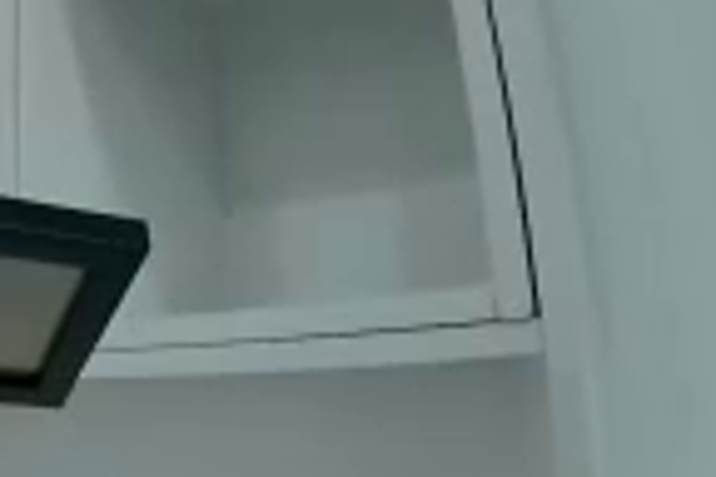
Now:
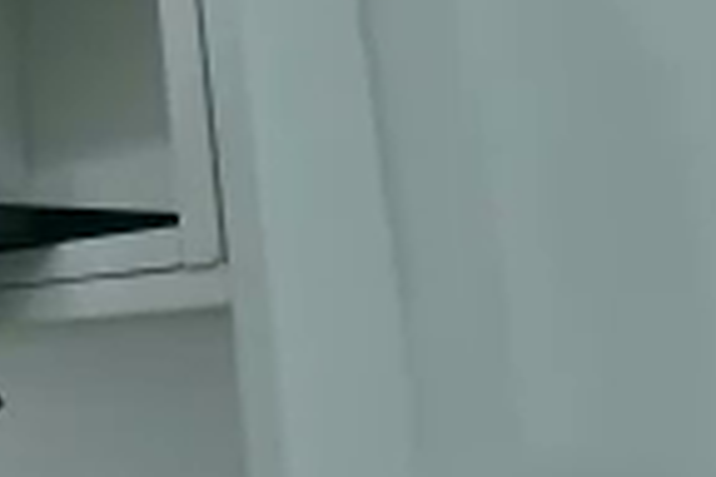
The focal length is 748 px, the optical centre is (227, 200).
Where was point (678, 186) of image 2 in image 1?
out of view
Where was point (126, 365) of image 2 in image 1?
[327, 401]
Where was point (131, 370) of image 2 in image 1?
[332, 406]
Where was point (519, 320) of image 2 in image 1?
[706, 362]
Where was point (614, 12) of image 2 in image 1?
out of view
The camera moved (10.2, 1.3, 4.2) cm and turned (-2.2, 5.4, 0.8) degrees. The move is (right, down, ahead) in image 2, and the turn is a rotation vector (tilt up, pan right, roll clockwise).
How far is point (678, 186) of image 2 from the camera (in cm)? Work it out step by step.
In image 1: out of view, so can't triangulate
Estimated depth ≈ 41.7 cm
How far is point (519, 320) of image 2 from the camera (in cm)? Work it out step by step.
In image 1: (706, 362)
Lens distortion: too large to triangulate
Estimated depth ≈ 44.9 cm
